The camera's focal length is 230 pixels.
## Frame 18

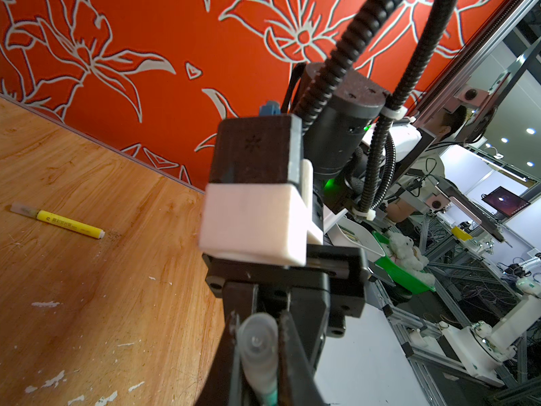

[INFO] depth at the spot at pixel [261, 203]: 7 cm
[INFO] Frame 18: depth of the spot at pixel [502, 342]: 75 cm
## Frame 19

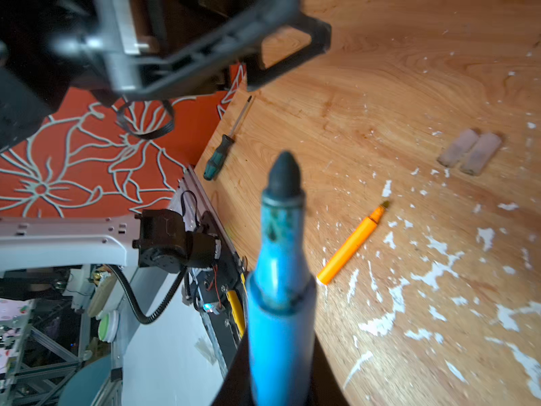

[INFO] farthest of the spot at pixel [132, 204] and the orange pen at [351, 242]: the spot at pixel [132, 204]
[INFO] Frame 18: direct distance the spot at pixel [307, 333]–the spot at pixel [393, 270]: 128 cm
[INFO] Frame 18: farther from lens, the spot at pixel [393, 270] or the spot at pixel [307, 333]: the spot at pixel [393, 270]
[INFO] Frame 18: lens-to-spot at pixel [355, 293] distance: 14 cm
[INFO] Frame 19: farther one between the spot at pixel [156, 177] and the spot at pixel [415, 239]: the spot at pixel [156, 177]
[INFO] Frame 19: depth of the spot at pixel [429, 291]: 21 cm
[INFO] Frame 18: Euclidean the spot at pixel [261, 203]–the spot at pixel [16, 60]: 83 cm
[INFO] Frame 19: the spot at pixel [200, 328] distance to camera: 44 cm
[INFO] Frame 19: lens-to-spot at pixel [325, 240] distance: 30 cm
